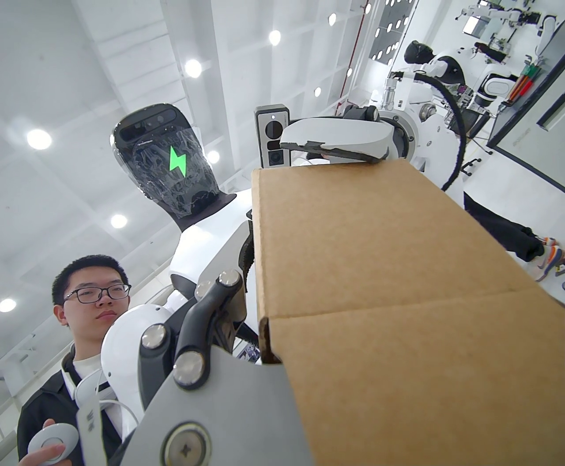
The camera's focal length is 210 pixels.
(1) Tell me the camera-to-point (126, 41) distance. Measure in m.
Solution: 2.94
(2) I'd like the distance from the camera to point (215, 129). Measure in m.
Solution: 4.59
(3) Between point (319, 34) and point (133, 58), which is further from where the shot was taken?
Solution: point (319, 34)
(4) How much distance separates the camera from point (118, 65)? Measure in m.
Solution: 3.06
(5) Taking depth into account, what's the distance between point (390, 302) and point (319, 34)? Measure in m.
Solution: 6.79
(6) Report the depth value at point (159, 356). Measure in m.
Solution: 0.06
